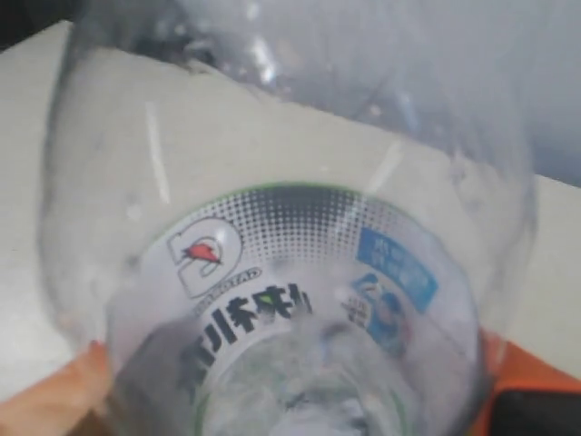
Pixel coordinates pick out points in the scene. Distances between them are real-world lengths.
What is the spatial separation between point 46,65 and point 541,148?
33.02 inches

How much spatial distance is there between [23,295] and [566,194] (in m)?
0.66

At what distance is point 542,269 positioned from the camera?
0.50 meters

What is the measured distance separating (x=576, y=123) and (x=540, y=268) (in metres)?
0.20

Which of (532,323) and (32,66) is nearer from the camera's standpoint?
(532,323)

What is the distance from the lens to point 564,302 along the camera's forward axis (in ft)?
1.54

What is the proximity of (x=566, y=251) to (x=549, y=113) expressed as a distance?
0.17 m

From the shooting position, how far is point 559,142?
58.3cm

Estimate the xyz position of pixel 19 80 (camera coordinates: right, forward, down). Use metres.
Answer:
(-0.479, 0.802, -0.212)

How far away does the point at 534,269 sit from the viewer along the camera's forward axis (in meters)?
0.50

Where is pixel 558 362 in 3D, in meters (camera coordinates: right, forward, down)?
(0.252, 0.422, 0.152)

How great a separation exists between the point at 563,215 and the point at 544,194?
1.48 inches

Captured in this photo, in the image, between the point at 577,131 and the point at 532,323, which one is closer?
the point at 532,323

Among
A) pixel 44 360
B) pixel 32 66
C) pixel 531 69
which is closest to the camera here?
pixel 44 360

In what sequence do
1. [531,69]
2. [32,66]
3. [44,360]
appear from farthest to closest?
[32,66] → [531,69] → [44,360]

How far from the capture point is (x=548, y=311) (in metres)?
0.46

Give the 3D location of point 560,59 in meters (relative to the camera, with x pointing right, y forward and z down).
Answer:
(0.311, 0.517, -0.161)

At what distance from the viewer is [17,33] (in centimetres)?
105.4

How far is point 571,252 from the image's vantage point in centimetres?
51.5

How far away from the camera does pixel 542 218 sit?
554 millimetres

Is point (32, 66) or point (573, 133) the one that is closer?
point (573, 133)

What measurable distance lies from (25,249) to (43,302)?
8.7 cm

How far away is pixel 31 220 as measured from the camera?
1.850ft
